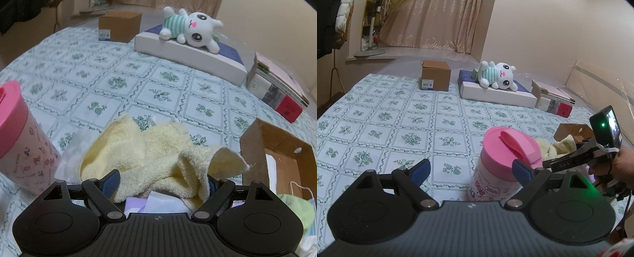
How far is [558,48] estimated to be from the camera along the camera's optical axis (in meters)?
1.339

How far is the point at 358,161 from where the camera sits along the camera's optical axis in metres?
0.240

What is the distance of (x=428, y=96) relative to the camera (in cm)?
54.6

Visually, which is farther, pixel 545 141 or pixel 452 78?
pixel 452 78

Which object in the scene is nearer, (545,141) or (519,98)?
(545,141)

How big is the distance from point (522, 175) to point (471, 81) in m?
0.580

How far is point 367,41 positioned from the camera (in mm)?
1186

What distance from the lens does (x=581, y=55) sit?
1346 millimetres

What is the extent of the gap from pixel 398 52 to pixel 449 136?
4.852 feet

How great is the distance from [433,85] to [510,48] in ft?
3.570

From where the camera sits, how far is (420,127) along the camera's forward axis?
0.387 metres

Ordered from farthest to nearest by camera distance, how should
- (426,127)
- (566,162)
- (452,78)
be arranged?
(452,78) → (426,127) → (566,162)

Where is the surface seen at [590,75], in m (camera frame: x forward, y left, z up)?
(1.237, -1.384, 0.581)

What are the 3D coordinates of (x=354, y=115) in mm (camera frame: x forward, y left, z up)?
(348, 361, 33)

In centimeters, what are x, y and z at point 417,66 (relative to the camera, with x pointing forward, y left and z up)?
(85.2, 34.8, 37.6)

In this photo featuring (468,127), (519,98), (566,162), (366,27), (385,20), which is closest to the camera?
(566,162)

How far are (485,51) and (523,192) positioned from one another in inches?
57.19

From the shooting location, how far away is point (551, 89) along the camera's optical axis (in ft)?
2.280

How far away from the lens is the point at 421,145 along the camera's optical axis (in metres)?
0.333

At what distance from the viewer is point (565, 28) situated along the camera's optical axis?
3.910 ft

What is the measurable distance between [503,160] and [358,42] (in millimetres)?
1909

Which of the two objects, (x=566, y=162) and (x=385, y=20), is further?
(x=385, y=20)

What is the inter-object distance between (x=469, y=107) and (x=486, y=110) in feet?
0.218
